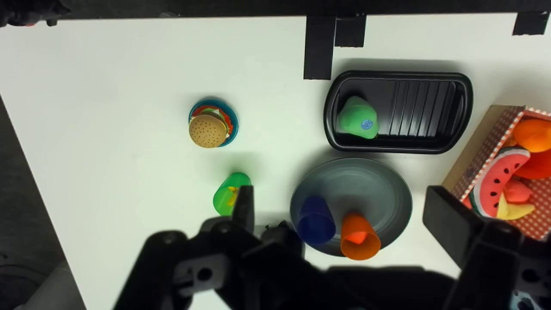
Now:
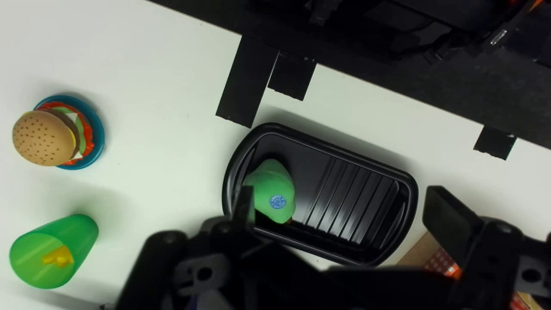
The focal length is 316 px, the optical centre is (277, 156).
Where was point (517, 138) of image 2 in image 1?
[550, 13]
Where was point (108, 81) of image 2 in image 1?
[228, 81]
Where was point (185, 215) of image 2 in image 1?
[302, 153]
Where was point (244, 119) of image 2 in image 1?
[324, 75]
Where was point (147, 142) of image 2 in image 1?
[263, 113]
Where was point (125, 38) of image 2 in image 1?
[230, 49]
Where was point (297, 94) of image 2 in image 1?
[358, 43]
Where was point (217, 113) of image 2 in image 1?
[304, 77]
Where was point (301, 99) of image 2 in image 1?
[362, 45]
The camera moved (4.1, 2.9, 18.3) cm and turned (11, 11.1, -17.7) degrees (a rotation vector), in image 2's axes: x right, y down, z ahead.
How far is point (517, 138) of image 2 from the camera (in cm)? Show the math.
Same point in image 1: (550, 13)
Lens distortion: small
With the camera's turn undone = (550, 13) rotated by (-11, -11.1, 17.7) degrees = (466, 158)
Shift in x = 466 - 517 = -51 px
Pixels from centre = 466 - 277 = 189 px
Depth = (focal length * move right - pixels from centre * move ahead) / shift = (316 * 4.1 - 189 * 18.3) / (-51) = (1295.6 - 3458.7) / (-51) = -2163.1 / (-51) = 42.4 cm
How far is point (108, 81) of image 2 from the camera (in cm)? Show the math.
Same point in image 1: (228, 81)
Lens distortion: small
With the camera's turn undone = (228, 81) rotated by (-11, -11.1, 17.7) degrees = (183, 120)
Shift in x = 183 - 108 = 75 px
Pixels from centre = 183 - 277 = -94 px
Depth = (focal length * move right - pixels from centre * move ahead) / shift = (316 * 4.1 - (-94) * 18.3) / 75 = (1295.6 - (-1720.2)) / 75 = 3015.8 / 75 = 40.2 cm
